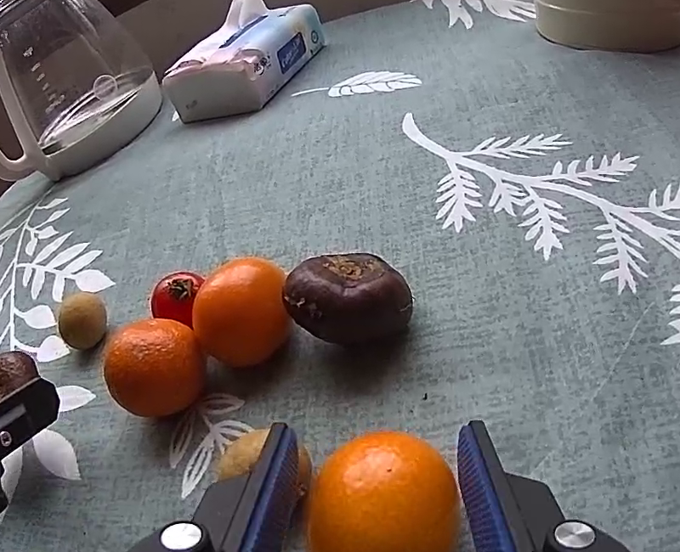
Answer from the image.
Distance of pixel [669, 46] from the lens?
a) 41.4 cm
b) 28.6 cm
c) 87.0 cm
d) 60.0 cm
b)
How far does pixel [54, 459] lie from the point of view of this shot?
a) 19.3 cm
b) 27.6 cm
a)
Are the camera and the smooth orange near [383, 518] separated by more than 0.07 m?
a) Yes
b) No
a)
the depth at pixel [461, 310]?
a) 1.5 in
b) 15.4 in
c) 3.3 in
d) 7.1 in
d)
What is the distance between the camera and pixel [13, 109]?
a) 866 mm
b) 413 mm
b)
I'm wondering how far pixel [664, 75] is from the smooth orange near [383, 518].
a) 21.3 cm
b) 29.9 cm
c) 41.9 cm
b)
